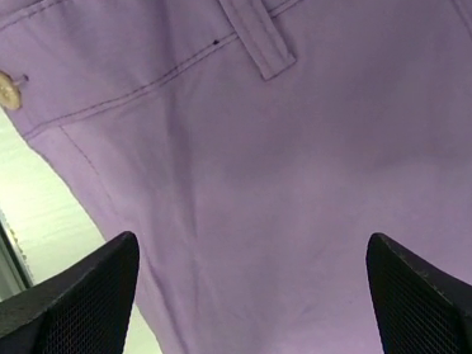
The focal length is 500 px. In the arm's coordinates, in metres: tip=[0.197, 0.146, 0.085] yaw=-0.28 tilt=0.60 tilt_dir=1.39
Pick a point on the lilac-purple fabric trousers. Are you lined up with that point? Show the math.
Lilac-purple fabric trousers: at (437, 85)
Spot straight below the gripper: (258, 210)
Gap right in the image ~ 0.061 m
Gap up in the image ~ 0.045 m
Image right, in the arm's axes = (cos(yaw), sin(yaw)) = (cos(-0.28), sin(-0.28)) = (0.961, -0.276)
Image up, in the arm's axes = (-sin(yaw), cos(yaw)) = (0.276, 0.961)
Move = gap right * image right + gap up * image up = 0.061 * (0.961, -0.276) + 0.045 * (0.276, 0.961) = (0.071, 0.026) m
New position = tip + move = (0.197, 0.146) + (0.071, 0.026) = (0.268, 0.172) m
Length of the move = sqrt(0.071**2 + 0.026**2) = 0.076 m
Lined up (within 0.02 m)? 0.076 >= 0.02, so no
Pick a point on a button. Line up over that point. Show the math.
Button: at (5, 94)
Spot straight below the gripper: (258, 210)
Gap right in the image ~ -0.092 m
Gap up in the image ~ 0.041 m
Image right, in the arm's axes = (cos(yaw), sin(yaw)) = (cos(-0.28), sin(-0.28)) = (0.961, -0.276)
Image up, in the arm's axes = (-sin(yaw), cos(yaw)) = (0.276, 0.961)
Move = gap right * image right + gap up * image up = -0.092 * (0.961, -0.276) + 0.041 * (0.276, 0.961) = (-0.077, 0.065) m
New position = tip + move = (0.197, 0.146) + (-0.077, 0.065) = (0.120, 0.211) m
Length of the move = sqrt((-0.077)**2 + 0.065**2) = 0.101 m
Already lined up (within 0.02 m)? 0.101 >= 0.02, so no
